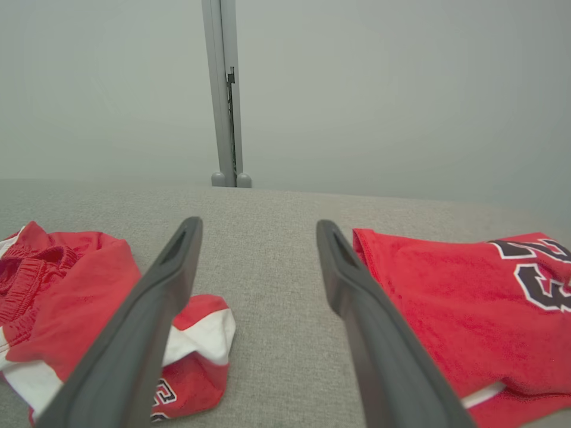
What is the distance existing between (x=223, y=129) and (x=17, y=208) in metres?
0.44

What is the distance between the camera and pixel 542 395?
0.20 meters

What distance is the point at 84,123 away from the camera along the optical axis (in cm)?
72.4

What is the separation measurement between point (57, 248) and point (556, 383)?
40.6 centimetres

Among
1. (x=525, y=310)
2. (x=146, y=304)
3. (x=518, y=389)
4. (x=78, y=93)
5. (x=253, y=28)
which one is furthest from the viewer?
(x=78, y=93)

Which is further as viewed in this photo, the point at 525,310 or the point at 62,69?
the point at 62,69

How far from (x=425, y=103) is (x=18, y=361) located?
2.368 ft

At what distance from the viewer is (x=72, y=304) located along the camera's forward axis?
0.602ft

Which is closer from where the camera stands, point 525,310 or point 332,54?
point 525,310

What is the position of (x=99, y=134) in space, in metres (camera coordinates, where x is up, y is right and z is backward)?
(0.215, -0.500, -0.738)

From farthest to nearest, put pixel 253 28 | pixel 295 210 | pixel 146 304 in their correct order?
pixel 253 28
pixel 295 210
pixel 146 304

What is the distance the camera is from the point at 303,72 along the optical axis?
2.011ft

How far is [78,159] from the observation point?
31.06 inches

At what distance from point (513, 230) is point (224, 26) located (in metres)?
0.61

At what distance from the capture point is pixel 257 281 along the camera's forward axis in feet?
0.92

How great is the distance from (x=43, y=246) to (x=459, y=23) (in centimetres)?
73.4

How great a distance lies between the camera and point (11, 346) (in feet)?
0.56

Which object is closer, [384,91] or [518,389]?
[518,389]

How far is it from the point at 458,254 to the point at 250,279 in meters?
0.19

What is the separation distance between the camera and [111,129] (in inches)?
28.62

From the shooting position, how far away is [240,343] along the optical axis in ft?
0.75

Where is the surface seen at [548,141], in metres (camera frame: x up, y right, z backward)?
(0.155, 0.558, -0.638)

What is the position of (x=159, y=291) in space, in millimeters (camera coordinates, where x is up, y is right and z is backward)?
(-20, -32, -73)
